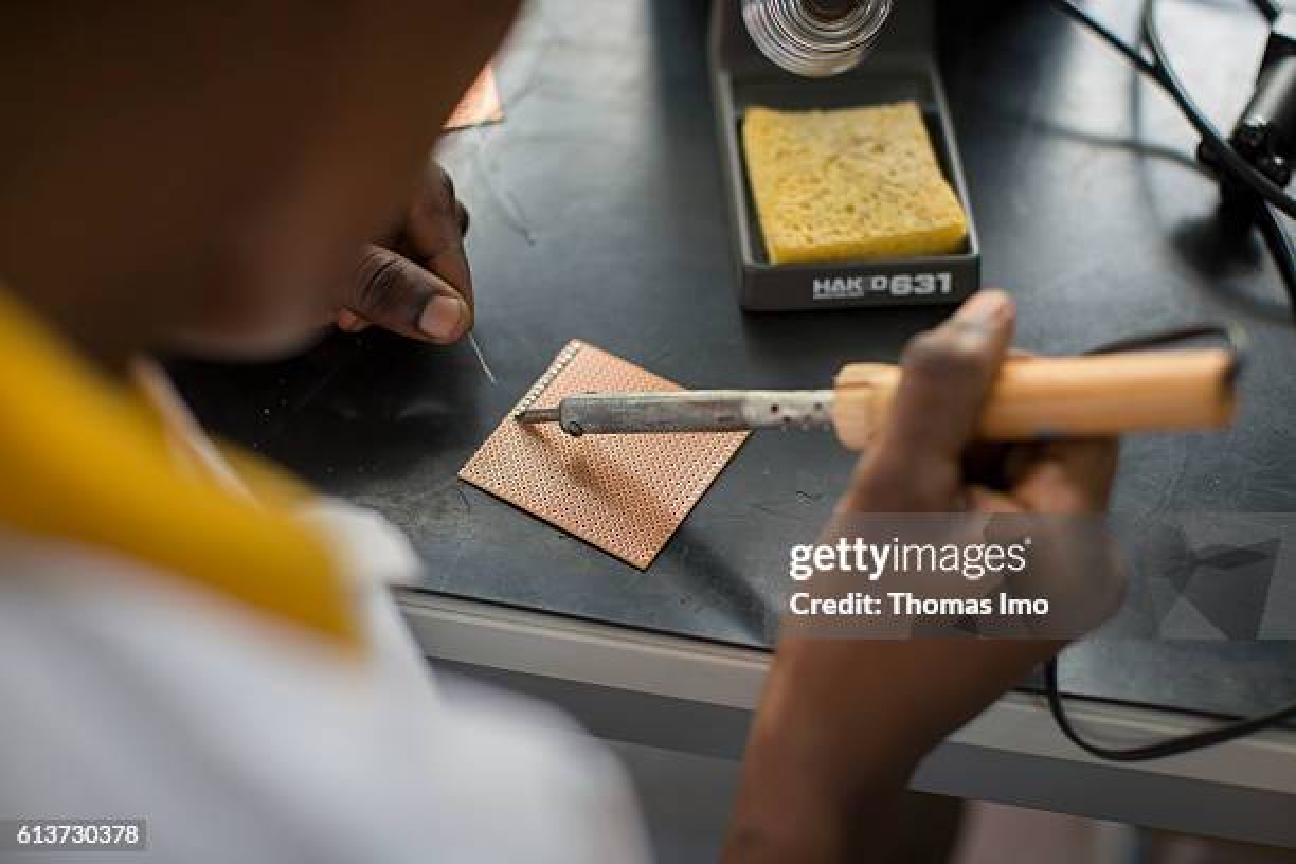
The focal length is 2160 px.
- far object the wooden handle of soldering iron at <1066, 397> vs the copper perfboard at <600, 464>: copper perfboard
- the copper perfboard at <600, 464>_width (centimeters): 5.6
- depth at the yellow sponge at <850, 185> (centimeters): 71.5
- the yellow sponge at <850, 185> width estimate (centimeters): 5.1
